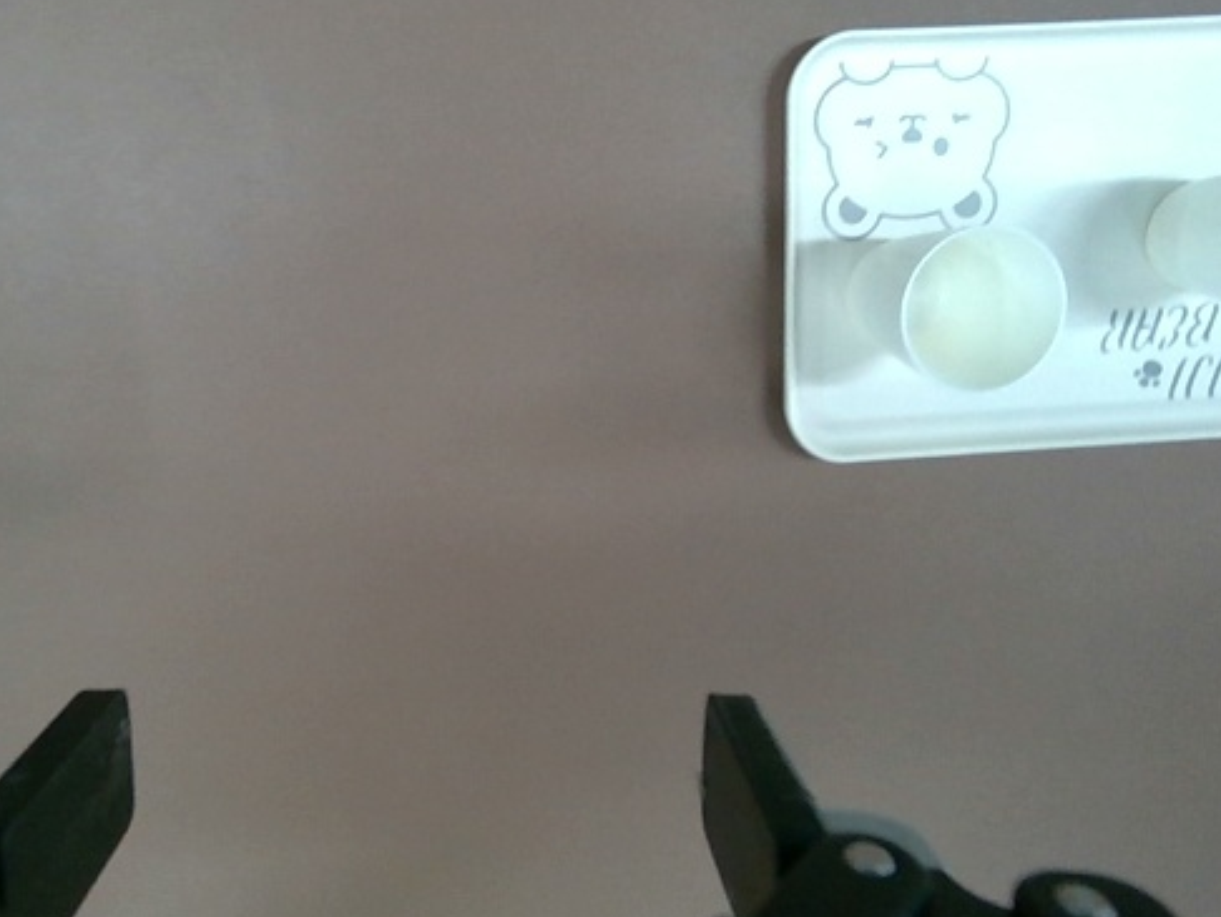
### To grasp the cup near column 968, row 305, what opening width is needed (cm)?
9.7

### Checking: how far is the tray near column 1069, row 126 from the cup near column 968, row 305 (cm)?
11.4

